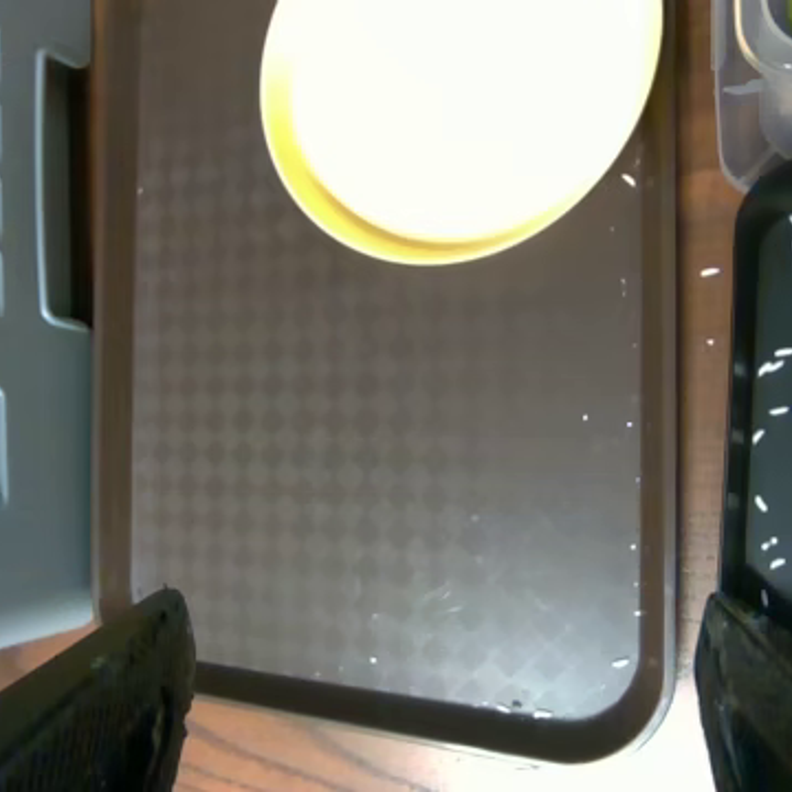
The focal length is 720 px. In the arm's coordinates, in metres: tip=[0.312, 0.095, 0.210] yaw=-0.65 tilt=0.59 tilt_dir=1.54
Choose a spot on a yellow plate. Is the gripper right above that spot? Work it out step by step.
Yellow plate: pixel (454, 108)
Going straight down, the gripper lands at: (628, 497)
Offset right in the image ≈ -0.075 m
Offset up in the image ≈ 0.174 m
Image right, in the arm's axes = (cos(yaw), sin(yaw)) = (cos(-0.65), sin(-0.65)) = (0.796, -0.605)
Image up, in the arm's axes = (-sin(yaw), cos(yaw)) = (0.605, 0.796)
Move = offset right × image right + offset up × image up = -0.075 × (0.796, -0.605) + 0.174 × (0.605, 0.796) = (0.046, 0.184) m
Goal = tip + move = (0.312, 0.095) + (0.046, 0.184) = (0.358, 0.279) m
Length of the move = √(0.046² + 0.184²) = 0.190 m
Lined up (within 0.02 m)? 0.190 ≥ 0.02, so no
